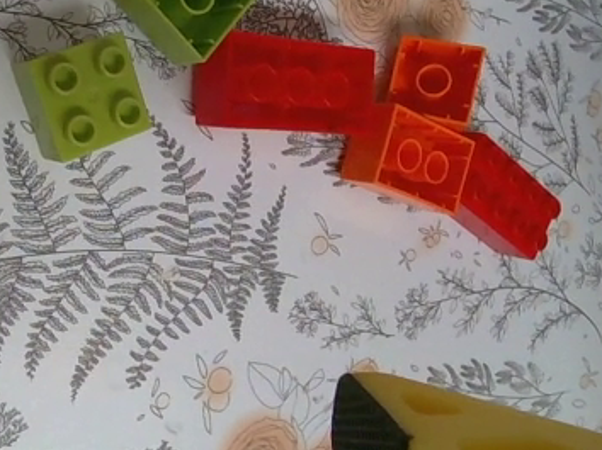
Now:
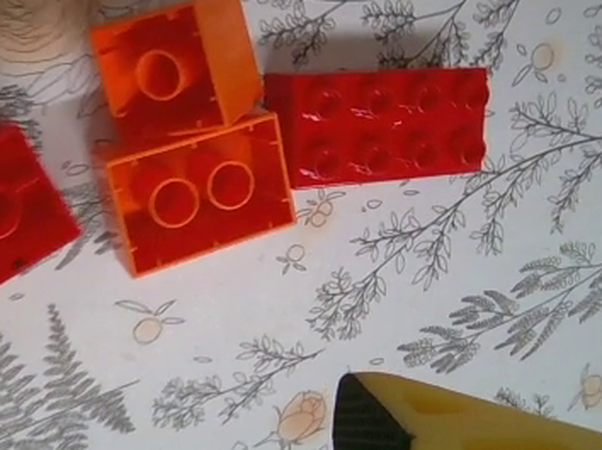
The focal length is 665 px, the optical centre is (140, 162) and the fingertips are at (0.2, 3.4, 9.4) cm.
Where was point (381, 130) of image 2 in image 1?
[505, 196]
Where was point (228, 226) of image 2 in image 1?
[425, 190]
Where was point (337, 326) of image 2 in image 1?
[407, 324]
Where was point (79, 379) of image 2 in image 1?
[269, 249]
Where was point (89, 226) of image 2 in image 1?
[329, 152]
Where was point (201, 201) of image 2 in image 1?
[420, 165]
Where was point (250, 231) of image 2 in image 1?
[433, 201]
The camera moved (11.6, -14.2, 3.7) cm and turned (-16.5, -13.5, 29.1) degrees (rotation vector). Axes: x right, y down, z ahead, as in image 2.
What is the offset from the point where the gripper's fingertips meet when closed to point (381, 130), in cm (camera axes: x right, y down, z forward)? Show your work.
Same point in image 1: (505, 196)
Lens distortion: small
Without the rotation = (505, 196) rotated by (16.5, 13.5, -29.1) degrees = (684, -285)
Parallax in y = -285 − 130 = -415 px
Pixels from centre = -285 − 162 = -447 px
Depth = (focal length × move down − pixels from centre × move ahead) ÷ parallax = (665 × (-14.2) − (-447) × 3.7) ÷ (-415) = (-9443 − (-1653.9)) ÷ (-415) = -7789.1 ÷ (-415) = 18.8 cm
Right of the camera = (x − centre x) × depth ÷ focal length = (381 − 140) × 18.8 ÷ 665 = 6.8 cm
Down from the camera = (y − centre y) × depth ÷ focal length = (130 − 162) × 18.8 ÷ 665 = -0.9 cm
Offset = (right, down, depth) − fingertips = (6.8, -0.9, 18.8) − (0.2, 3.4, 9.4) = (6.6, -4.3, 9.4) cm
Would the fingertips close on that exact spot? no
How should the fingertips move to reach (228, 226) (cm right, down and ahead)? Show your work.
Same point in image 1: (425, 190)
Lens distortion: small
Without the rotation = (425, 190) rotated by (16.5, 13.5, -29.1) degrees = (575, -230)
Parallax in y = -230 − 226 = -456 px
Pixels from centre = -230 − 162 = -392 px
Depth = (focal length × move down − pixels from centre × move ahead) ÷ parallax = (665 × (-14.2) − (-392) × 3.7) ÷ (-456) = (-9443 − (-1450.4)) ÷ (-456) = -7992.6 ÷ (-456) = 17.5 cm
Right of the camera = (x − centre x) × depth ÷ focal length = (228 − 140) × 17.5 ÷ 665 = 2.3 cm
Down from the camera = (y − centre y) × depth ÷ focal length = (226 − 162) × 17.5 ÷ 665 = 1.7 cm
Offset = (right, down, depth) − fingertips = (2.3, 1.7, 17.5) − (0.2, 3.4, 9.4) = (2.1, -1.7, 8.1) cm
Would the fingertips close on that exact spot? no
